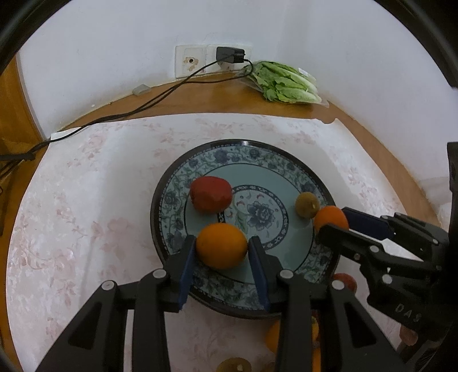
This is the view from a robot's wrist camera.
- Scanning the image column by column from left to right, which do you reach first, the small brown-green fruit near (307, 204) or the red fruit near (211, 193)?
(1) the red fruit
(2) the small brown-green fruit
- (1)
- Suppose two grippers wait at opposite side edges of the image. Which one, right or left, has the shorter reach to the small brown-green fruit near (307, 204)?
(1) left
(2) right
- (2)
